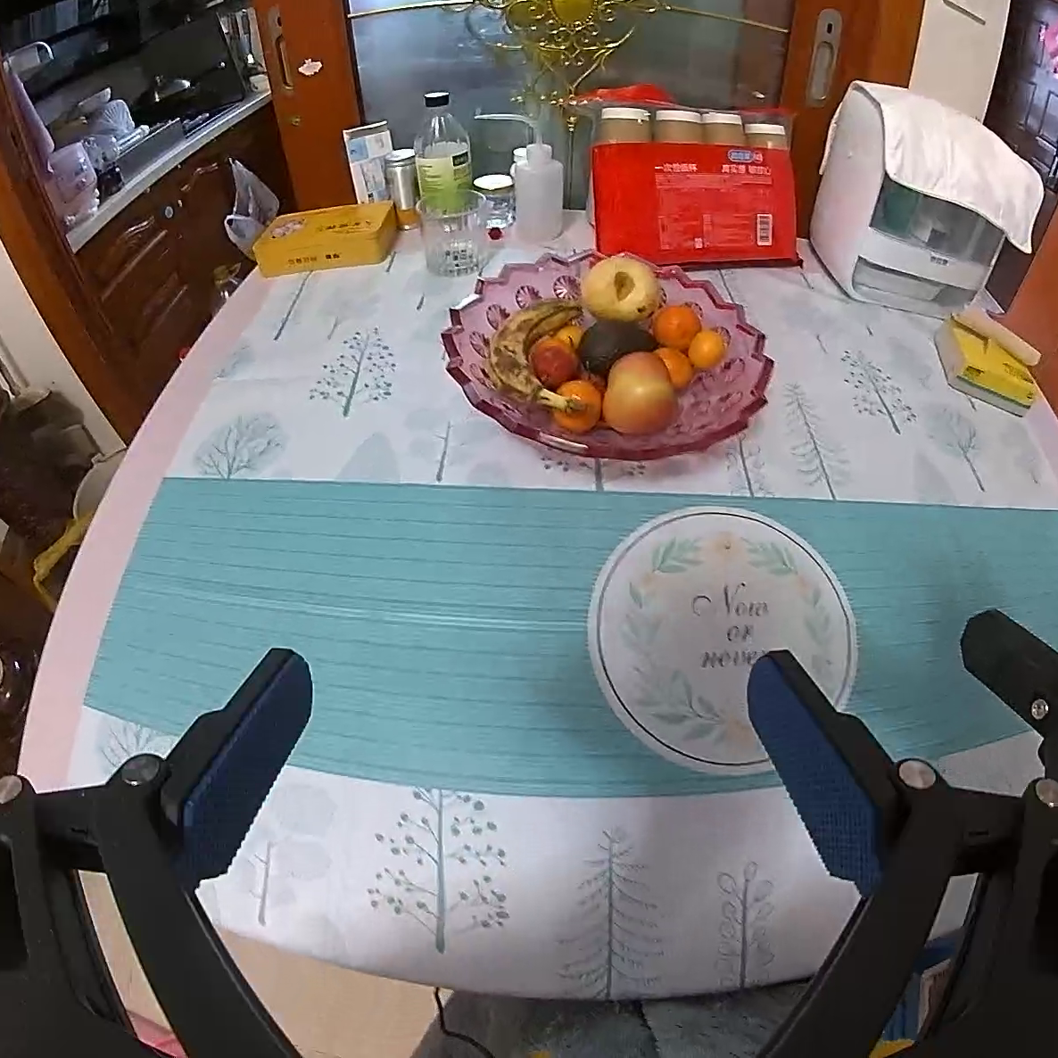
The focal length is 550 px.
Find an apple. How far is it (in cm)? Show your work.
Position in the image: (642, 403)
Edge pixels: (606, 393), (675, 393)
Apparent size = 675 - 606 = 69 px
True size ≈ 5.5 cm
Depth = focal length · true size / apparent size = 550 · 5.5 / 69 = 43.8 cm
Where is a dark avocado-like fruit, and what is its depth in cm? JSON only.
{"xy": [607, 343], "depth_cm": 45.7}
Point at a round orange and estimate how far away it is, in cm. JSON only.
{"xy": [677, 323], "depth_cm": 46.1}
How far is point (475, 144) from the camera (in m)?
0.638
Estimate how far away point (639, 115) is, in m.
0.497
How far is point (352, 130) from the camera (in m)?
0.620
